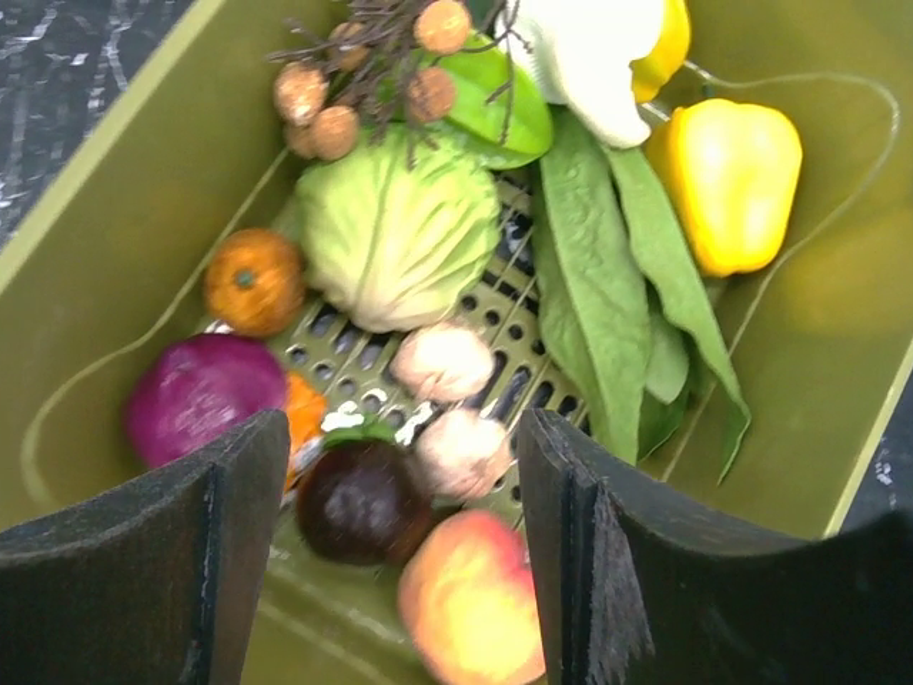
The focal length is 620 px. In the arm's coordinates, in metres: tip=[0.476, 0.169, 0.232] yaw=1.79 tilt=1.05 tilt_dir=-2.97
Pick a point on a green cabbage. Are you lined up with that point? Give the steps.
Green cabbage: at (398, 236)
Spot straight below the gripper: (387, 439)
Gap right in the image ≈ 0.002 m
Gap up in the image ≈ 0.084 m
Image right, in the arm's axes = (cos(yaw), sin(yaw)) = (cos(1.79), sin(1.79)) = (-0.217, 0.976)
Image up, in the arm's axes = (-sin(yaw), cos(yaw)) = (-0.976, -0.217)
Move = gap right × image right + gap up × image up = 0.002 × (-0.217, 0.976) + 0.084 × (-0.976, -0.217) = (-0.082, -0.016) m
New position = tip + move = (0.476, 0.169) + (-0.082, -0.016) = (0.394, 0.153) m
Length of the move = √((-0.082)² + (-0.016)²) = 0.084 m
Lined up (within 0.02 m)? 0.084 ≥ 0.02, so no
